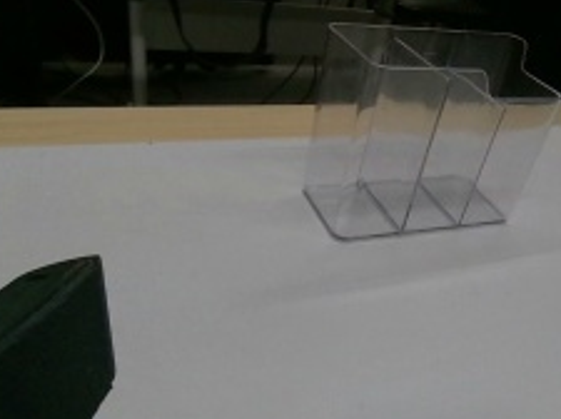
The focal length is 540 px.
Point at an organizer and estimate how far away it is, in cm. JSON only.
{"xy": [435, 110], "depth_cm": 27.6}
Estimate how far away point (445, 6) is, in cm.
183.8
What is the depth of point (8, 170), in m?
0.310
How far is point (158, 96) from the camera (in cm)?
181.2
